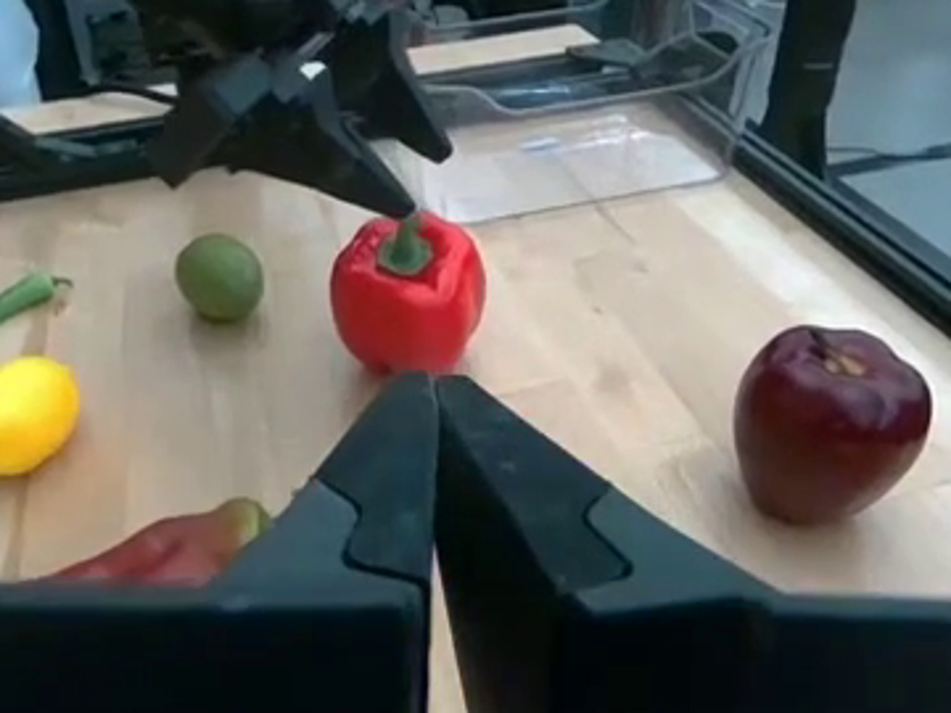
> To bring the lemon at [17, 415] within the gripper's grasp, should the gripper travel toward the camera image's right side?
no
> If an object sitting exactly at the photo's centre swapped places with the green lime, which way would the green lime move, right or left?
right
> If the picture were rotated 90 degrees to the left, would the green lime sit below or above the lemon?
above
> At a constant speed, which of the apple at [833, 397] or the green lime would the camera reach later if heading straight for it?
the green lime
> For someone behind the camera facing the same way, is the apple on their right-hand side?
yes
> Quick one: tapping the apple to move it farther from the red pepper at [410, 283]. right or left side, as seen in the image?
left
